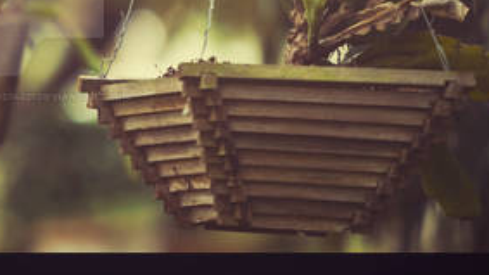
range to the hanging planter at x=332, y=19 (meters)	0.90
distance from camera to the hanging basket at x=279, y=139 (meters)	0.87
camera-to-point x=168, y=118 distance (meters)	0.88
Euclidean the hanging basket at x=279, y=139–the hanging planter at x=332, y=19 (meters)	0.09
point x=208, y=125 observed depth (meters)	0.87
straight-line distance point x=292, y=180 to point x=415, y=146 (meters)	0.08
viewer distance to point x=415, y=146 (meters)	0.86
